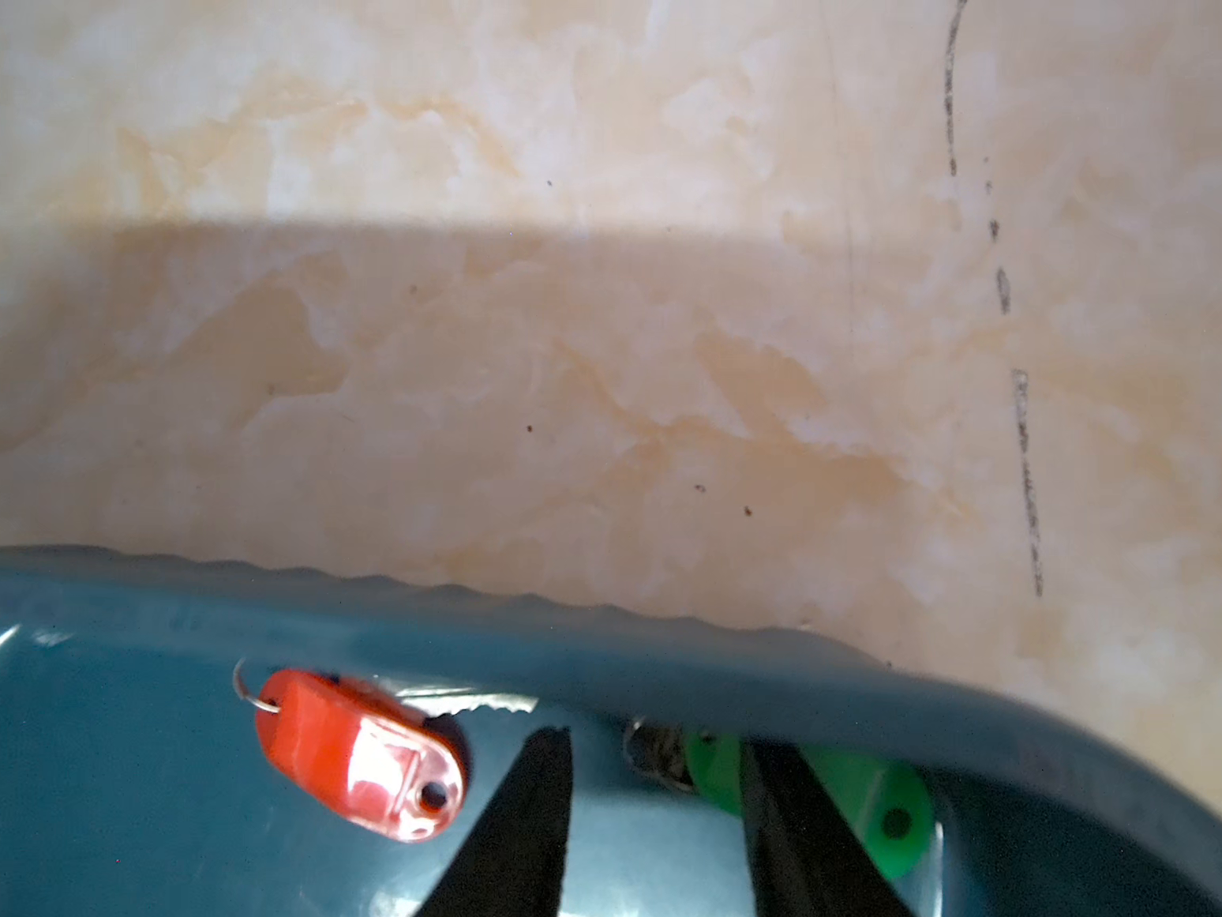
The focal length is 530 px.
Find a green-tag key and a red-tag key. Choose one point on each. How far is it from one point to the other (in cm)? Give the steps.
Green-tag key: pixel (885, 809), depth ≈ 10.3 cm
Red-tag key: pixel (358, 760), depth ≈ 10.9 cm
Difference across the image ≈ 10.6 cm
Depth difference = 10.9 − 10.3 = 0.6 cm
Total distance = √(difference across the image² + depth difference²) = √(10.6² + 0.6²) = 10.6 cm
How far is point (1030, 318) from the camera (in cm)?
10.9
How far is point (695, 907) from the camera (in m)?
0.11
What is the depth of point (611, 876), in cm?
10.9
